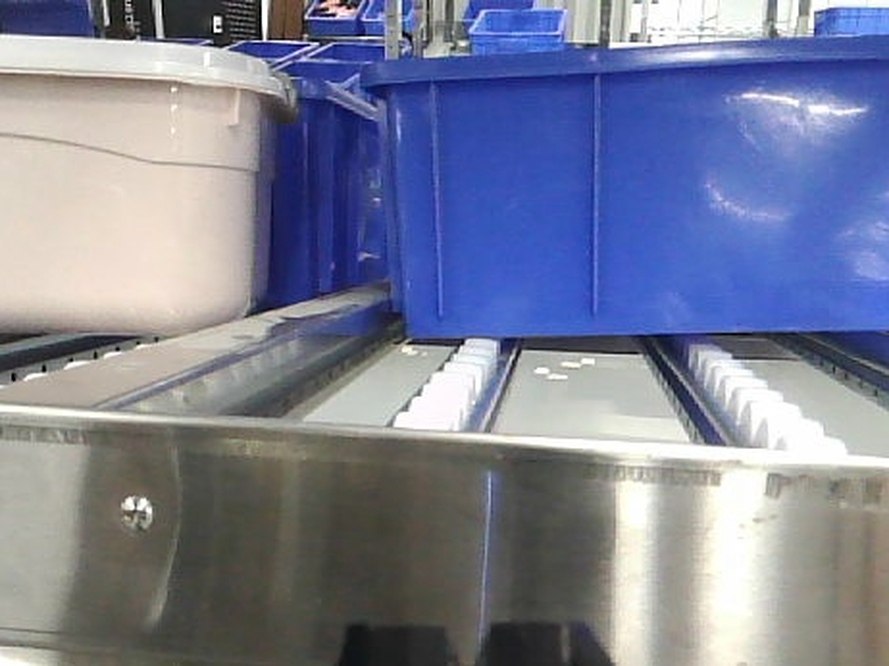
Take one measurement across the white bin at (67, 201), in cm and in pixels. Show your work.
Physical size ≈ 14.8 cm
Edge pixels: (67, 329), (69, 39)
Size in pixels = √((69 − 67)² + (329 − 39)²) = 290 px
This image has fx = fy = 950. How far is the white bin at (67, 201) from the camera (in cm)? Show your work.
Depth = focal length × physical size / size in pixels = 950 × 14.8 / 290 = 48.5 cm
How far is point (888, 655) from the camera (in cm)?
23.1
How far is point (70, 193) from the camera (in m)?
0.50
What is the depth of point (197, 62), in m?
0.48
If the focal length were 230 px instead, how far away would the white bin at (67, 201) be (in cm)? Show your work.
Depth = focal length × physical size / size in pixels = 230 × 14.8 / 290 = 11.7 cm
